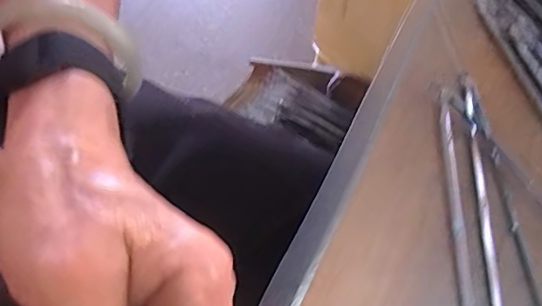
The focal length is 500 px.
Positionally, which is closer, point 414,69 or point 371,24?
point 414,69

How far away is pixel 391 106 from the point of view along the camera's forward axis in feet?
0.966

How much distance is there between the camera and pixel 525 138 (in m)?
0.269

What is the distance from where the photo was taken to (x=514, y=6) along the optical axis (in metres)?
0.329

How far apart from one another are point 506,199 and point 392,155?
66mm

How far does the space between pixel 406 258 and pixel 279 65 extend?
3.007 feet

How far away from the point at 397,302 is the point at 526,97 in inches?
6.06

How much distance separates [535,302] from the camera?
0.218m

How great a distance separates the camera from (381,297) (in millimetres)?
231

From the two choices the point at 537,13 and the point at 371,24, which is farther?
the point at 371,24

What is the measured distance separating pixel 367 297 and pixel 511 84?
167mm

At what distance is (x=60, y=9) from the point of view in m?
0.244

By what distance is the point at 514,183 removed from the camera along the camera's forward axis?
9.84 inches

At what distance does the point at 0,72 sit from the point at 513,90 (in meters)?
0.269

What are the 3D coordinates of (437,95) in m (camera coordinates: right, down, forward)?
(0.100, -0.035, 0.287)

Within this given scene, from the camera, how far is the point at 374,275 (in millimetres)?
238

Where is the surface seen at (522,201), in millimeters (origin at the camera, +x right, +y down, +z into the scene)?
(133, 25, 245)

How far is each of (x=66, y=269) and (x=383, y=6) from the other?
2.687ft

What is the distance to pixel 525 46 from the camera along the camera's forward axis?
0.967ft

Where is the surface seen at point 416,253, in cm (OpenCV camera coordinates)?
(7.3, 5.0, 23.9)
